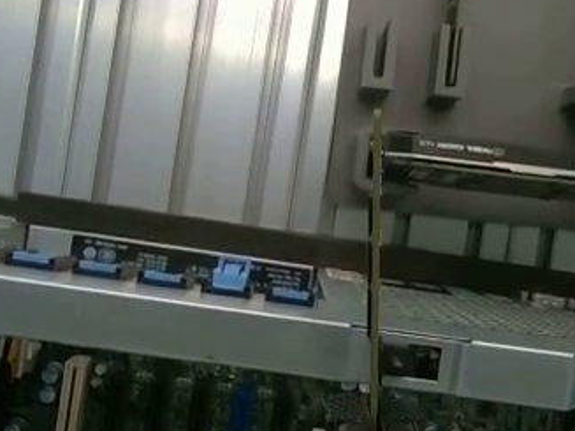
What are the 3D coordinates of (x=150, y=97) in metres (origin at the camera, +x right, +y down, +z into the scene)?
(-0.070, -0.061, 0.363)

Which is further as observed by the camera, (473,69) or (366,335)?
(473,69)

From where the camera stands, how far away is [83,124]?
14.31 inches

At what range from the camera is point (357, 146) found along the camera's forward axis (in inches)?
13.86

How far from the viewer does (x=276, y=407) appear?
13.78 inches

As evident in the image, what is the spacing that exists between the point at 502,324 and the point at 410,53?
6.55 inches

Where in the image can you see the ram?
(377, 268)

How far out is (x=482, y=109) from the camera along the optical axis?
352 mm

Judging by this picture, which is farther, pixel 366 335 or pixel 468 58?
pixel 468 58

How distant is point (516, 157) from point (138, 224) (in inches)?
7.25

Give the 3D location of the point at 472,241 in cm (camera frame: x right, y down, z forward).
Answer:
(9.9, 1.4, 36.5)

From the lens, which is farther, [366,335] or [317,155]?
[317,155]

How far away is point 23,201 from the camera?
35.2cm

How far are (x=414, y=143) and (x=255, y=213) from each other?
0.349 feet

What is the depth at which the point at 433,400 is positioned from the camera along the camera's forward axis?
13.76 inches

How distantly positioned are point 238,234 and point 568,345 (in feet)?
0.592

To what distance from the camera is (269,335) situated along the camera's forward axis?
0.198 m

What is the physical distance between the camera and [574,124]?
0.353 metres
